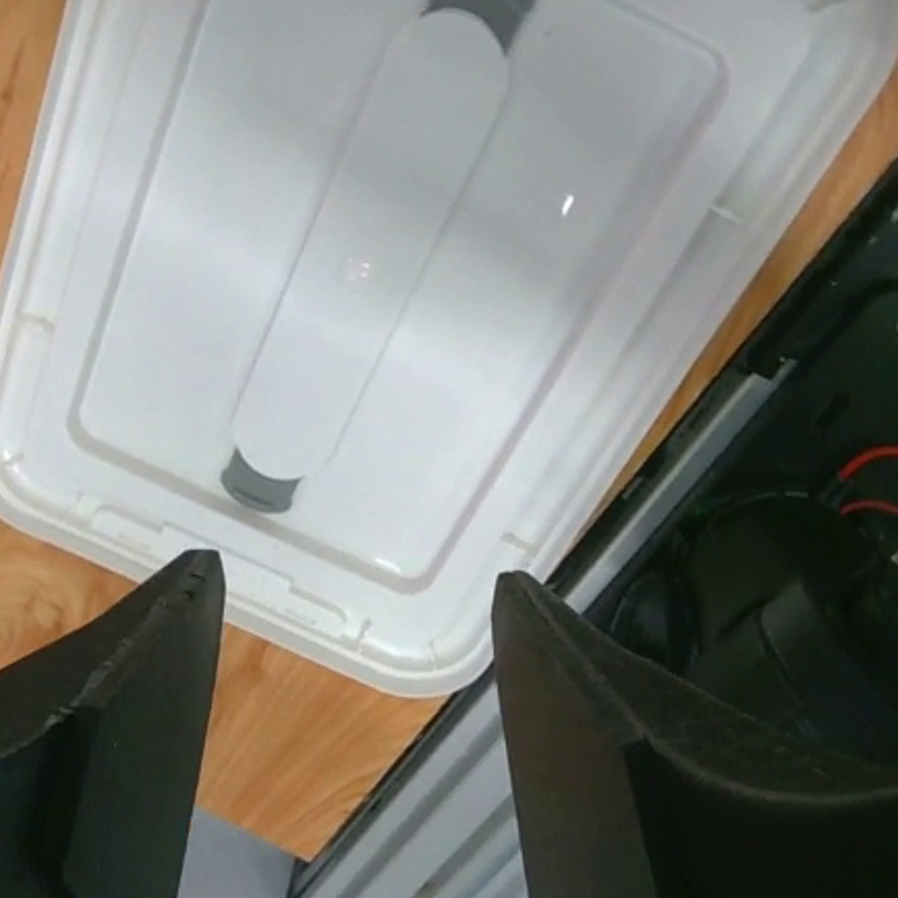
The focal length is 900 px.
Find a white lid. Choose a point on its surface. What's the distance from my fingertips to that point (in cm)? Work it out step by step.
Where the fingertips would meet: at (353, 577), depth ≈ 14.9 cm
White lid: at (399, 227), depth ≈ 29.4 cm
Ahead = object depth − fingertip depth = 29.4 − 14.9 = 14.5 cm
Right of the fingertips ≈ 1.4 cm
Down from the fingertips ≈ -9.7 cm
Total distance = √(ahead² + right² + down²) = √(14.5² + 1.4² + (-9.7)²) = 17.5 cm
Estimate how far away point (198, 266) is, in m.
0.309
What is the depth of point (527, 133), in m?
0.276
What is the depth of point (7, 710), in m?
0.081
